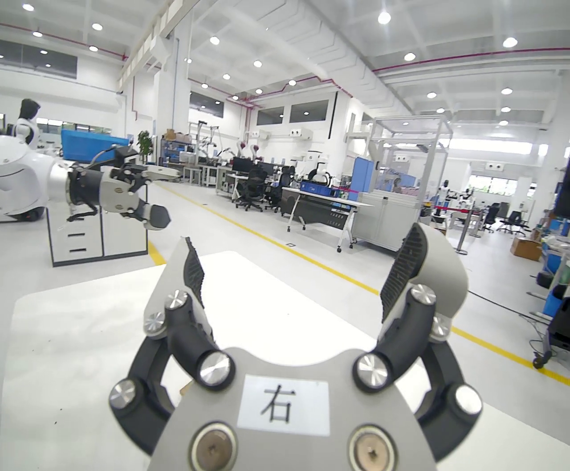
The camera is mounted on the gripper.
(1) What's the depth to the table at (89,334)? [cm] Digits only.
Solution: 38
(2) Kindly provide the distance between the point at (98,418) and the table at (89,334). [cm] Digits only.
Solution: 19
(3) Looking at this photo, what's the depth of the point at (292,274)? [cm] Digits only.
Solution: 232
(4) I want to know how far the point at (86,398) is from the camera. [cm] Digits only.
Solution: 27
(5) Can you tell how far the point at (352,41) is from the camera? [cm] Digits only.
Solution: 444
